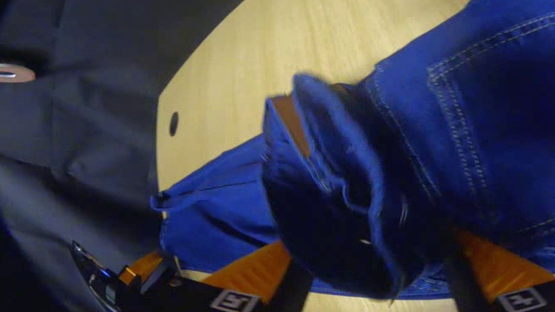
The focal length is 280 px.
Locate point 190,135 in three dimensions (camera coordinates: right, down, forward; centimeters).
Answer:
(-16.4, -3.8, 48.4)

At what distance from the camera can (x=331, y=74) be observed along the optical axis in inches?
9.77

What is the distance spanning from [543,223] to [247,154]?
27.2cm

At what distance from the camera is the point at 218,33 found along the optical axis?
0.462 meters

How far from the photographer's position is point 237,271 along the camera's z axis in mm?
109

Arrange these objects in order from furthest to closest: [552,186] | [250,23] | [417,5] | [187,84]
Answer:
[187,84], [250,23], [417,5], [552,186]

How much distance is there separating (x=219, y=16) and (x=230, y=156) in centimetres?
28.6

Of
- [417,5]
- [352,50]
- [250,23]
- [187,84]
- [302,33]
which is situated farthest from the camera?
[187,84]

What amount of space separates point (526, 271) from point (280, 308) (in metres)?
0.093

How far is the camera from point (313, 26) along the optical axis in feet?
0.915

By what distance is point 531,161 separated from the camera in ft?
0.285

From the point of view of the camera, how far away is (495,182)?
0.333 ft

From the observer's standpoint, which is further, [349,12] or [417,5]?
[349,12]

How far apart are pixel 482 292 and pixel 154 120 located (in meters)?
0.752

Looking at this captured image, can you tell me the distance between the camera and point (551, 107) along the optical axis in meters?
0.082

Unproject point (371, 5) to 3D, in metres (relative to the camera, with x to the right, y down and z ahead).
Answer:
(0.084, -0.174, 0.222)

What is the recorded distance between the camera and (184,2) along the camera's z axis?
1.139ft

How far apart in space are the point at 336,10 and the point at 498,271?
1.002 ft

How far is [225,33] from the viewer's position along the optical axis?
0.440 meters

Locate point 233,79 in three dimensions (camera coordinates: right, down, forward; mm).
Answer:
(-71, -125, 388)

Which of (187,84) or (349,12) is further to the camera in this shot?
(187,84)

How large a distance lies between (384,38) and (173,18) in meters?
0.354

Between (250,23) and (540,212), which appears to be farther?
(250,23)
